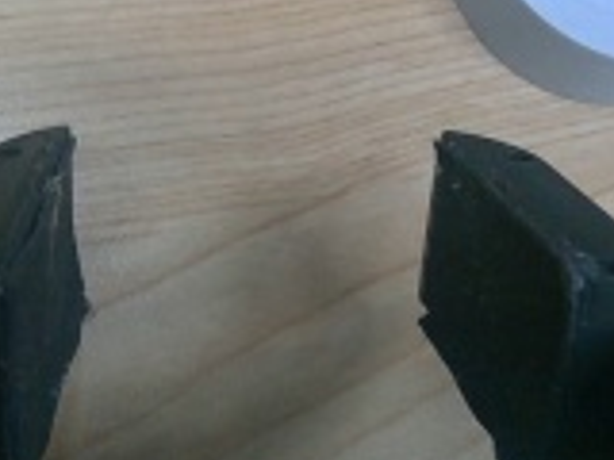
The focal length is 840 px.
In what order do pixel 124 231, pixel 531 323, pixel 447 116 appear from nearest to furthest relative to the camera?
pixel 531 323, pixel 124 231, pixel 447 116

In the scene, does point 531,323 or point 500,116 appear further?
point 500,116

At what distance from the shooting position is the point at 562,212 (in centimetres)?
8.2

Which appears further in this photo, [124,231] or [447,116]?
[447,116]

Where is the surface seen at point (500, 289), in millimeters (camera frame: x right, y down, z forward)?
(18, 6, 85)

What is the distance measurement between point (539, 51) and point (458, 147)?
0.053 meters

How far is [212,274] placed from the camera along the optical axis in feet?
0.371

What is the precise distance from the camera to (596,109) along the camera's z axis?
14.6 cm

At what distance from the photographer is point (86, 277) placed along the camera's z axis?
0.351 ft

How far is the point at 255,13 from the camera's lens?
13.2 cm

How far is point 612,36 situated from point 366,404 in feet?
0.234

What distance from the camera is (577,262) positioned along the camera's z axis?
0.075m

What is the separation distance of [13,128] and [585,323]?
7.7 cm

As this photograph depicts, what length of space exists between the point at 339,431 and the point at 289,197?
33 millimetres

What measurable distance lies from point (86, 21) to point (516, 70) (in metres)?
0.071

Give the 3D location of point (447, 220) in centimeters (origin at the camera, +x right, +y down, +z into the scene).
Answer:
(1.5, -0.1, 9.5)

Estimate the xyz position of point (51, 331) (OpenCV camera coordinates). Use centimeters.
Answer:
(-2.5, 1.0, 8.1)

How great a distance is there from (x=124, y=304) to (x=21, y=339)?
3.7 cm

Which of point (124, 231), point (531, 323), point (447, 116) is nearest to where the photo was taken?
point (531, 323)

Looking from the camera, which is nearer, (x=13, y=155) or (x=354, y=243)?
(x=13, y=155)

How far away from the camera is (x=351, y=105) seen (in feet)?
0.430

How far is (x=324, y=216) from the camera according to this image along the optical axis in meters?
0.122

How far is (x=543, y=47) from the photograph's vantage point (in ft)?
0.453
